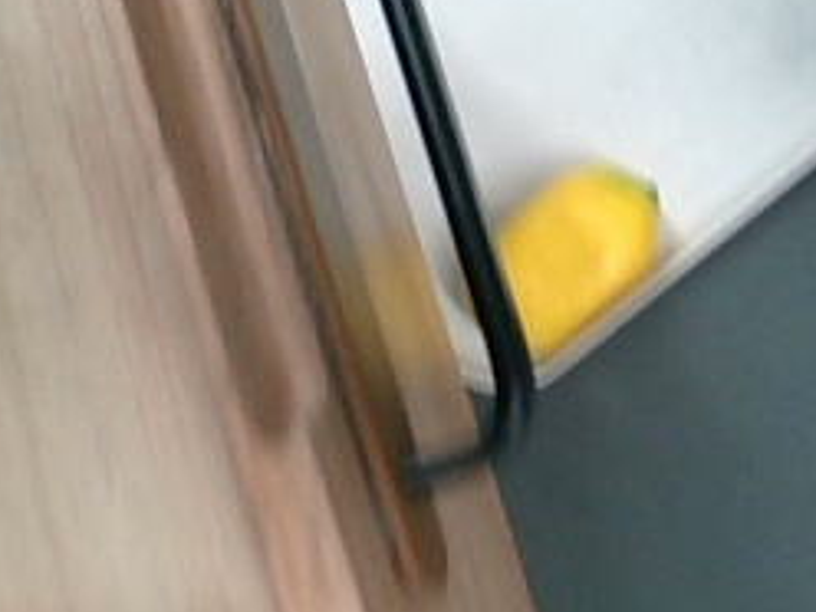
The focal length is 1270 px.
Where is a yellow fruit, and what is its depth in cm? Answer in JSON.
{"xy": [577, 241], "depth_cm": 46.0}
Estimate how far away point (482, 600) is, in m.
0.288
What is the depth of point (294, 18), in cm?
27.0
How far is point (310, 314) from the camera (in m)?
0.211
